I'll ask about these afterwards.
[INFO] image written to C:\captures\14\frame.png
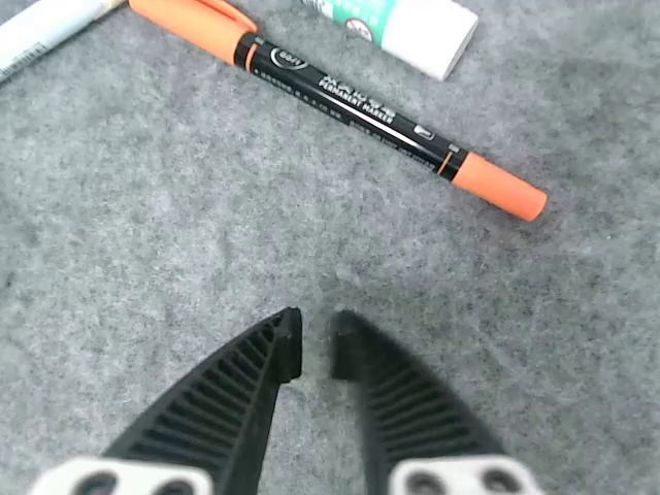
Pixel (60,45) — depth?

154 millimeters

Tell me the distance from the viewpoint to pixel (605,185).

136 millimeters

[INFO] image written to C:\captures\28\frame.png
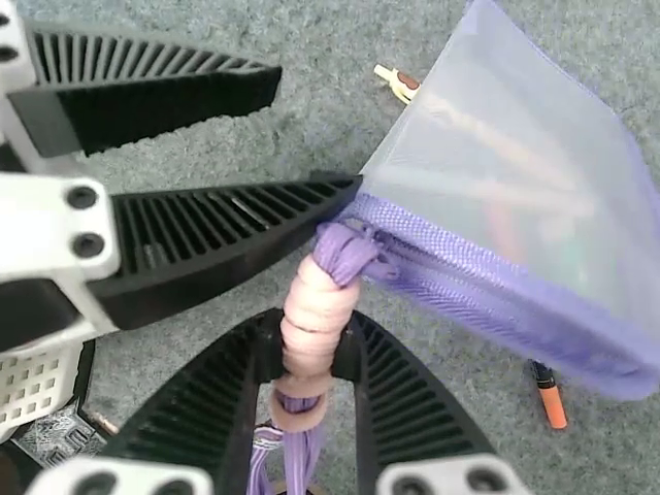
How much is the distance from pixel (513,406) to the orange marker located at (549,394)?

22 millimeters

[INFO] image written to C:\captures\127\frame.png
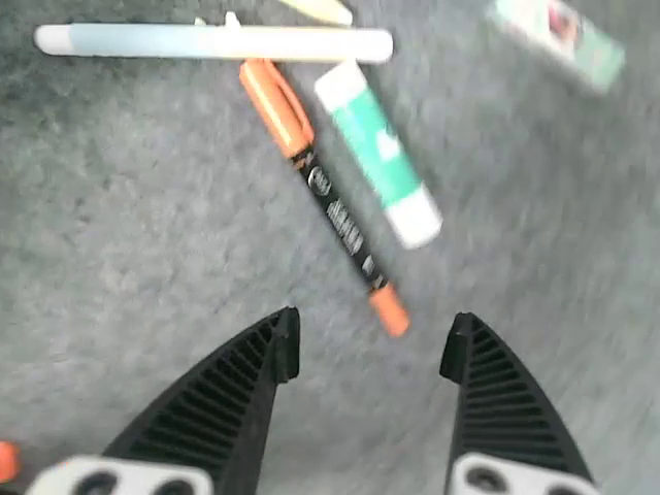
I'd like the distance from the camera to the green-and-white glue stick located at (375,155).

203 millimeters

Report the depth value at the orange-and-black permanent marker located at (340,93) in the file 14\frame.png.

136 millimeters

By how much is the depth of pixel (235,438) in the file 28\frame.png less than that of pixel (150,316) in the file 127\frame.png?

143 millimeters

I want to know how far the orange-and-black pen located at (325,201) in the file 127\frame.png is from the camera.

216 millimeters

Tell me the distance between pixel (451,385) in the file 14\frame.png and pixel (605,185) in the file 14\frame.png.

74 millimeters

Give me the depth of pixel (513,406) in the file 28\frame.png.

281 millimeters

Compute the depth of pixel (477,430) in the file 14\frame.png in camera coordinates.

87 millimeters

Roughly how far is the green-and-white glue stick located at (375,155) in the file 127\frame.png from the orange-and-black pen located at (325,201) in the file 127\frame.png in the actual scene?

32 millimeters

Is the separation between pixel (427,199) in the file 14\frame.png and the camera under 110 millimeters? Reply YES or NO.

NO

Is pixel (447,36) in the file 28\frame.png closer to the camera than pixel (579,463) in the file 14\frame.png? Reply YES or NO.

NO

